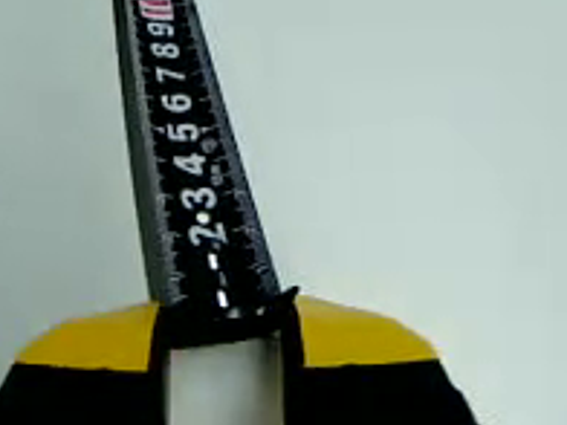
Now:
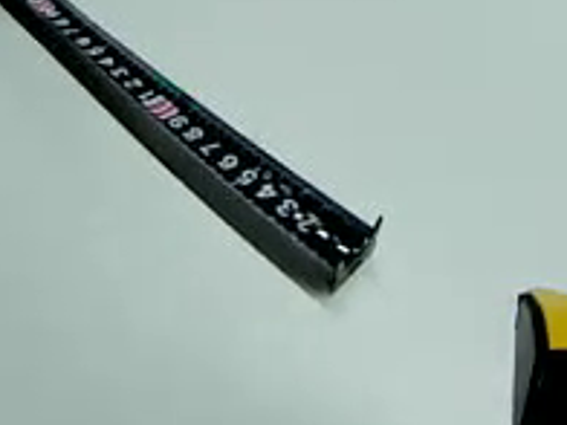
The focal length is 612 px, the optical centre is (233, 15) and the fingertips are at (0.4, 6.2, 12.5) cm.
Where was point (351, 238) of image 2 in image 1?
[243, 286]
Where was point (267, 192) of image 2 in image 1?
[191, 165]
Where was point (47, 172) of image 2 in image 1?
[10, 31]
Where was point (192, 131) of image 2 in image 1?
[166, 46]
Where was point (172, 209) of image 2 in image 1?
[97, 125]
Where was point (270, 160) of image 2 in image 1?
[225, 128]
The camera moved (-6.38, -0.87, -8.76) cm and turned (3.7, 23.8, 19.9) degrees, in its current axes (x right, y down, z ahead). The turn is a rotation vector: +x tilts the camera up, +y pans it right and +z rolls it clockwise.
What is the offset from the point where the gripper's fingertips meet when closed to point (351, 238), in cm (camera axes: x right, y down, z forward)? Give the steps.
Same point in image 1: (243, 286)
Lens distortion: large, but it has little effect on this depth
Without the rotation = (243, 286) rotated by (-3.7, -23.8, -19.9) degrees = (89, 374)
Disparity in x = 89 - 351 = -262 px
Pixels from centre = 89 - 233 = -144 px
Depth = (focal length × move right - pixels from centre × move ahead) / disparity = (612 × (-6.38) - (-144) × (-8.76)) / (-262) = (-3904.56 - 1261.44) / (-262) = -5166 / (-262) = 19.7 cm
Right of the camera ≈ 4.0 cm
Down from the camera ≈ 7.7 cm
Offset = (right, down, depth) - fingertips = (4.0, 7.7, 19.7) - (0.4, 6.2, 12.5) = (3.6, 1.5, 7.2) cm
Between the fingers? no
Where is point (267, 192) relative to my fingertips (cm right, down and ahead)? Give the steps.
Same point in image 1: (191, 165)
Lens distortion: small
Without the rotation = (191, 165) rotated by (-3.7, -23.8, -19.9) degrees = (-14, 279)
Disparity in x = -14 - 267 = -281 px
Pixels from centre = -14 - 233 = -247 px
Depth = (focal length × move right - pixels from centre × move ahead) / disparity = (612 × (-6.38) - (-247) × (-8.76)) / (-281) = (-3904.56 - 2163.72) / (-281) = -6068.28 / (-281) = 21.6 cm
Right of the camera ≈ 1.2 cm
Down from the camera ≈ 6.5 cm
Offset = (right, down, depth) - fingertips = (1.2, 6.5, 21.6) - (0.4, 6.2, 12.5) = (0.8, 0.3, 9.1) cm
Between the fingers? no
